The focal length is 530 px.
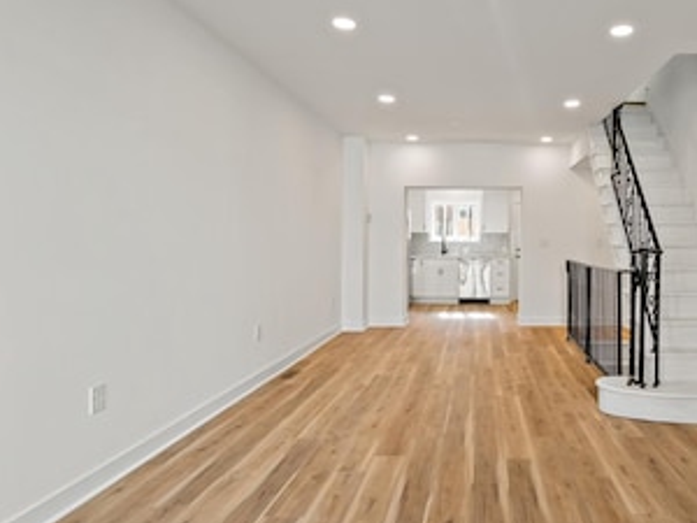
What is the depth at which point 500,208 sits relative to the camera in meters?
10.7

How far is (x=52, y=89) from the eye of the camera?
2599mm

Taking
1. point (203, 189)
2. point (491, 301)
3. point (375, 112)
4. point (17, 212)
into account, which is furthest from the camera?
point (491, 301)

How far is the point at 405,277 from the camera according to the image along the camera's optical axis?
24.9ft

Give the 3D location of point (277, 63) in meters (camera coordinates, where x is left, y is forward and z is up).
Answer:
(0.43, 4.27, 1.49)

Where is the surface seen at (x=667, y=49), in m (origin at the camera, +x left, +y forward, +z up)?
(-2.16, 3.11, 1.45)

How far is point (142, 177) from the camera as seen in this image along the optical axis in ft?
10.4

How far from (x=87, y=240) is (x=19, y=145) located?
505 mm

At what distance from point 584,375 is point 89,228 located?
12.2 ft

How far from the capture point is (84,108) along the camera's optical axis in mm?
2776

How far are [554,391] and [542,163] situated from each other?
165 inches

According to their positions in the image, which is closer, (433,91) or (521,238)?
(433,91)

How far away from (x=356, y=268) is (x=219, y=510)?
4.73 meters

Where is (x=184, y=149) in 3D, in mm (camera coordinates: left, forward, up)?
(852, 3517, 661)

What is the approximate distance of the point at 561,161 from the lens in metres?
7.06

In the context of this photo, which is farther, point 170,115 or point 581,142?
point 581,142

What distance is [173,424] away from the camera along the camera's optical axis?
3443 millimetres

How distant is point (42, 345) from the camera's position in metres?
2.59

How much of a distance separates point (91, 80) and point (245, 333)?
210 cm

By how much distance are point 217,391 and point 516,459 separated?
6.90 ft

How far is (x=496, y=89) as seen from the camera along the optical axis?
14.4 ft

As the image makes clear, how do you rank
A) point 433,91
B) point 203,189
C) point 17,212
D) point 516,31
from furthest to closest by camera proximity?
point 433,91 > point 203,189 > point 516,31 > point 17,212

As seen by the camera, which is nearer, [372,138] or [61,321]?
[61,321]
